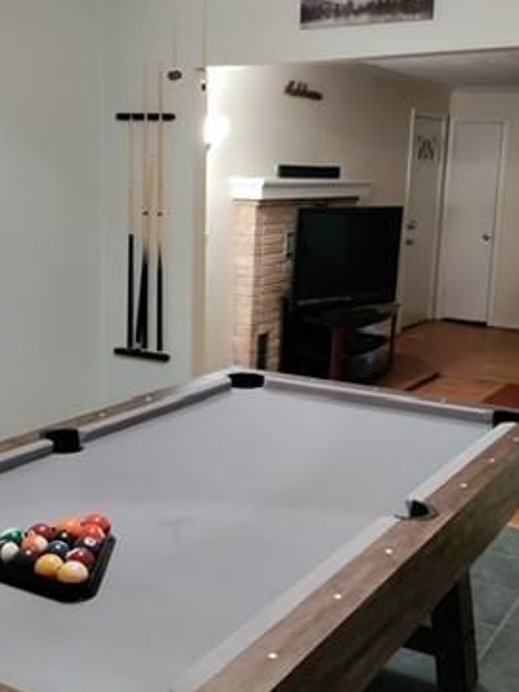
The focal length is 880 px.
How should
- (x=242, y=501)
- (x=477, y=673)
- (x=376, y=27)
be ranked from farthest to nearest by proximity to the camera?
1. (x=376, y=27)
2. (x=477, y=673)
3. (x=242, y=501)

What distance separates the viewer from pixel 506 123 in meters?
8.82

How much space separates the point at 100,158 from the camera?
15.8 feet

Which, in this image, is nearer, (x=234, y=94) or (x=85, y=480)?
(x=85, y=480)

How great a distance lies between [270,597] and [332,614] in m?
0.19

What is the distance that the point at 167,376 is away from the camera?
190 inches

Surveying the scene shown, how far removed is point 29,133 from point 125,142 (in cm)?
60

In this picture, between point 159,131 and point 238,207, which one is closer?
point 159,131

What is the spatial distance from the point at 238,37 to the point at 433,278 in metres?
5.38

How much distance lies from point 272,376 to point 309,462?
85cm

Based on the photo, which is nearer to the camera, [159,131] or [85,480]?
[85,480]

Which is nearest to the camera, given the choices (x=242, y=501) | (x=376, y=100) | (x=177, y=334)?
(x=242, y=501)

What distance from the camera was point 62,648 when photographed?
54.2 inches

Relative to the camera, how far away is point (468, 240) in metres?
9.15

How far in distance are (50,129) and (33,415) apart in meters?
1.48

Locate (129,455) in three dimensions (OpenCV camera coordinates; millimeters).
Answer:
(-353, 295, 2371)

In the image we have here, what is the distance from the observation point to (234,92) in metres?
5.50

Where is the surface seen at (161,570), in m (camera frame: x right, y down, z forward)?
(-0.19, 0.43, 1.69)

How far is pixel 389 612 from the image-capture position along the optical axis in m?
1.59

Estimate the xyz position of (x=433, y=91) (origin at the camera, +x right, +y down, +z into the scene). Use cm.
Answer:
(169, -248, 870)

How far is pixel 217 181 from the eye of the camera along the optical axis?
5563mm

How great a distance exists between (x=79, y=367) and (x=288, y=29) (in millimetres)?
2087

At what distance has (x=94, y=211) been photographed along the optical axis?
190 inches
